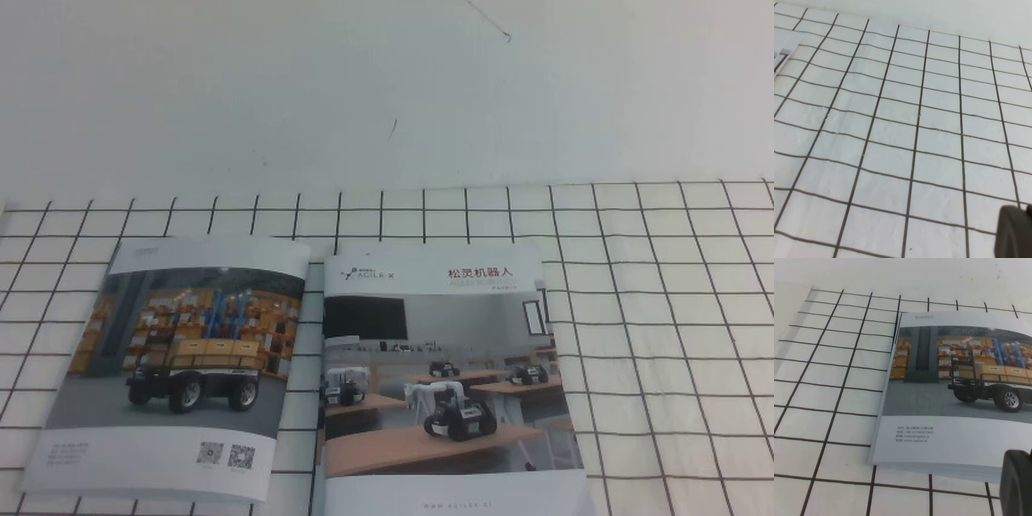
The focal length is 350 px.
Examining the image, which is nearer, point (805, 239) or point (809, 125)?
point (805, 239)

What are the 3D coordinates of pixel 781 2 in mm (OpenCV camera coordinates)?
(-187, -195, 541)

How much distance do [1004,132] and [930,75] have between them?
0.413ft

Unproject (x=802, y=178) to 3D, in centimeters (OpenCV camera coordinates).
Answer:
(-8.6, 4.3, 29.5)

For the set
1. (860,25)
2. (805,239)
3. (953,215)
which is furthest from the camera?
(860,25)

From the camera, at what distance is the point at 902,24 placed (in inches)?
22.10

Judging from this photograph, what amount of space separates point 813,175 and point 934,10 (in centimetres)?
35.5

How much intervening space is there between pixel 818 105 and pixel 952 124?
14.8 cm

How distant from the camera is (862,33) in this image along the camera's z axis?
0.515 metres

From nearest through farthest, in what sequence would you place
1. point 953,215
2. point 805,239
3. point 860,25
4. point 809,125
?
point 805,239 → point 953,215 → point 809,125 → point 860,25

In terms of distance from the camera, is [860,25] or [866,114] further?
[860,25]

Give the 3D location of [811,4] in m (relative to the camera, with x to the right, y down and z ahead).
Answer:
(-0.142, -0.193, 0.545)

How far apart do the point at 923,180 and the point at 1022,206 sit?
0.090 meters

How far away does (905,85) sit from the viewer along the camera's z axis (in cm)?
43.7

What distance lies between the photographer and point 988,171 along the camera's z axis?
1.133 feet

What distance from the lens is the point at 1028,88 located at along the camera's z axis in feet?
1.590

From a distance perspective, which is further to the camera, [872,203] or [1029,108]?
[1029,108]

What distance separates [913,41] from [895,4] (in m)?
0.067

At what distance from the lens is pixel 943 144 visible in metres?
0.364

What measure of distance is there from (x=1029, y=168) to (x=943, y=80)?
164mm

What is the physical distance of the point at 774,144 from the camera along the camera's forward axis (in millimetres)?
319

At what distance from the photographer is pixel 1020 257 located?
0.085 meters

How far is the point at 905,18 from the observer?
555 millimetres
